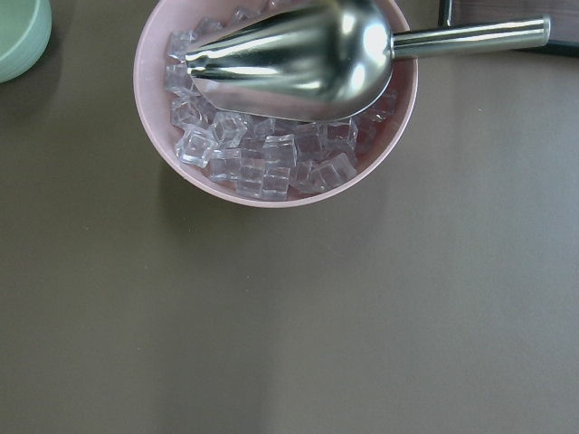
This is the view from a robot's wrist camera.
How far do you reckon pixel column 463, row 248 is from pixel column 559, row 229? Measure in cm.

8.6 centimetres

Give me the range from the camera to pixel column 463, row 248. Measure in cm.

36.5 centimetres

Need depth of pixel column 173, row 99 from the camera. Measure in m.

0.328 metres

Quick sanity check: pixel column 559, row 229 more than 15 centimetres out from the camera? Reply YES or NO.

YES

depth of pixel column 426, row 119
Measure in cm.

38.5 centimetres

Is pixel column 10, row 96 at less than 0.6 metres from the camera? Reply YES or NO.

YES

